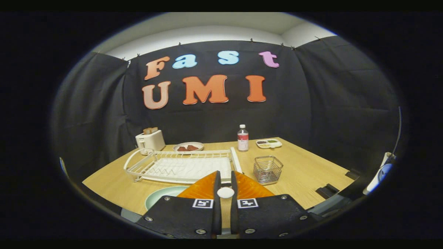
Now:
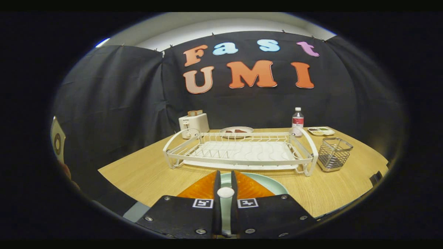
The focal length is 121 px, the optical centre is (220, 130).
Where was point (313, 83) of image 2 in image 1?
[265, 96]
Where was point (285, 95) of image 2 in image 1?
[236, 110]
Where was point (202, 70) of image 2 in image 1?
[159, 84]
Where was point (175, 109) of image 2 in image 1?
[134, 124]
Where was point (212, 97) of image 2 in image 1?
[167, 113]
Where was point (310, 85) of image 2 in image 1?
[261, 99]
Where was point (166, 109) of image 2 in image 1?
[126, 123]
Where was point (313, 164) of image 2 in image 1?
hidden
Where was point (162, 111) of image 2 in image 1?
[122, 125]
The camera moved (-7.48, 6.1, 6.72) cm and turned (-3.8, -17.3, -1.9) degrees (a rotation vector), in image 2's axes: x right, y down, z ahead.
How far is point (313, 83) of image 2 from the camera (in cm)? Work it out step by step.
Match in image 1: (265, 96)
Lens distortion: too large to triangulate
Depth by eye: about 64.1 cm
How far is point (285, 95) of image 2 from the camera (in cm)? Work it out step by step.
Match in image 1: (236, 110)
Lens distortion: too large to triangulate
Depth by eye: about 74.4 cm
